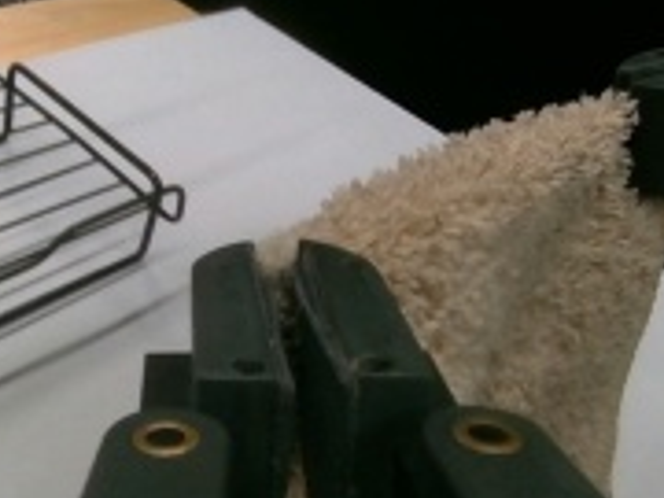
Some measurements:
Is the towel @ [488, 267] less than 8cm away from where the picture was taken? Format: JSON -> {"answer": false}
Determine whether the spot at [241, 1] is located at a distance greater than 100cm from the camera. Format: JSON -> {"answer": true}
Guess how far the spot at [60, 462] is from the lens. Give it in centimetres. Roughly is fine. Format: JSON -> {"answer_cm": 26}
